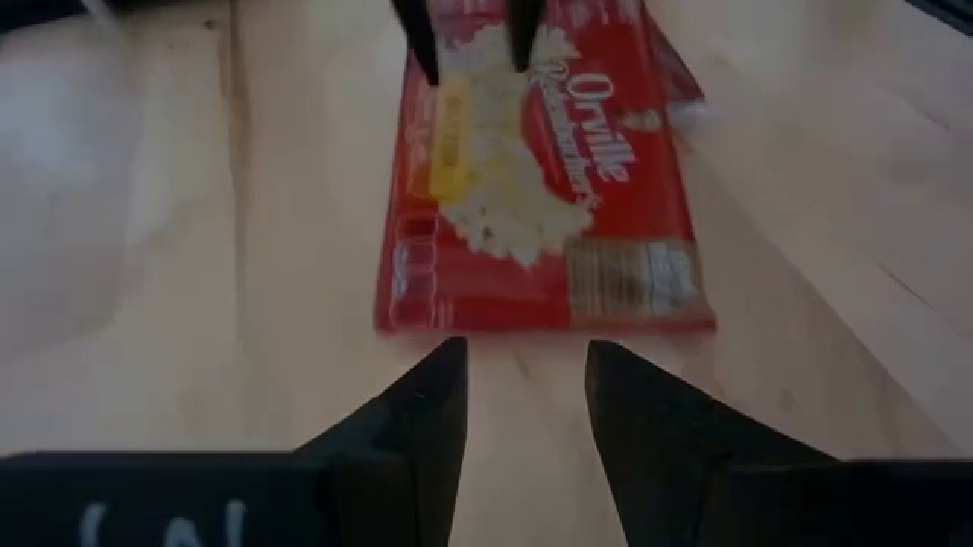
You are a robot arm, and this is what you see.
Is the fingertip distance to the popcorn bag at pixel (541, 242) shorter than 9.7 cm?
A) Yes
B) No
A
